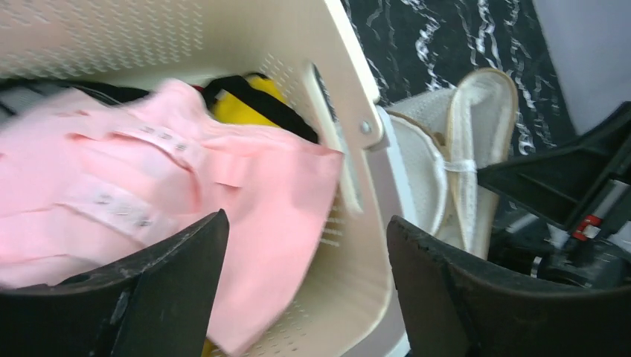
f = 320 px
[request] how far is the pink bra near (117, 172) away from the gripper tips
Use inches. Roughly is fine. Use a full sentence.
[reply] Measured at the fingertips, my distance to the pink bra near (117, 172) is 4 in.
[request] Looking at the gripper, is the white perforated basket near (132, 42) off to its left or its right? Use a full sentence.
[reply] To grasp the white perforated basket near (132, 42), the jaws have to slide left.
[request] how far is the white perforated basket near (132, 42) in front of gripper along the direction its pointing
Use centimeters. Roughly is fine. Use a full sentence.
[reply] The remaining forward travel before the fingers are even with the white perforated basket near (132, 42) is 15 cm.
